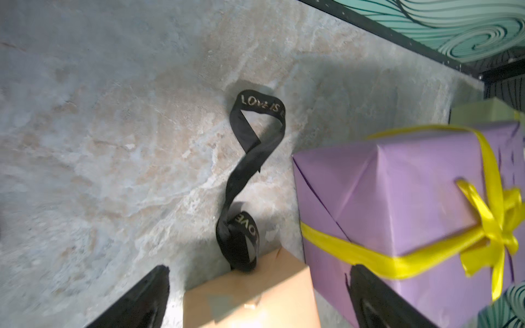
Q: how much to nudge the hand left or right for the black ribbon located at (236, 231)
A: 1.0in left
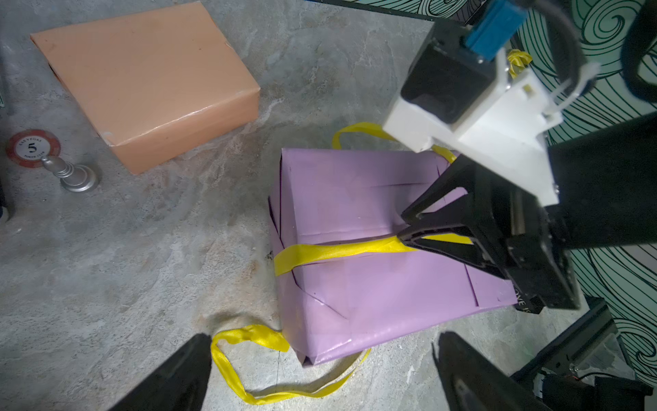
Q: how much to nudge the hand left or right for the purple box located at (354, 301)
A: 1.0in right
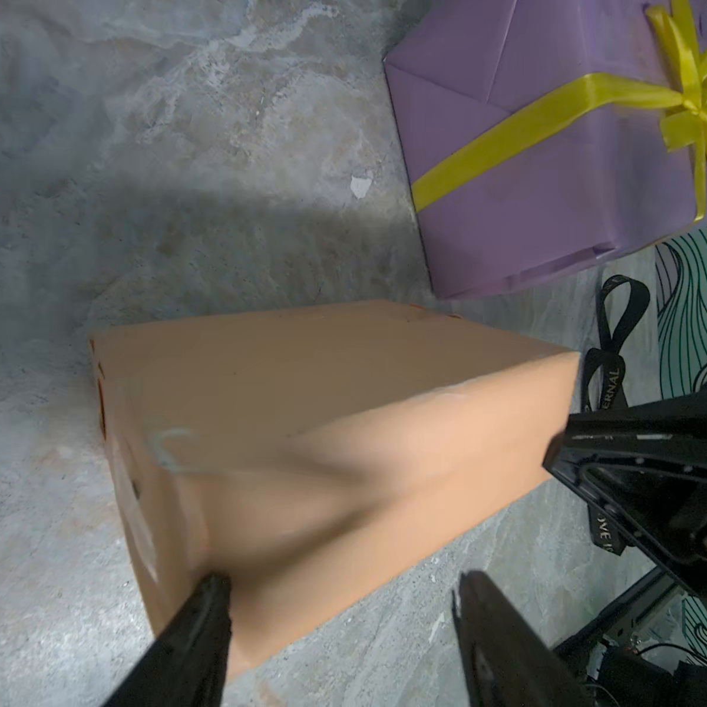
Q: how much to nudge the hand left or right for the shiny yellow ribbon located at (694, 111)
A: 8.9in right
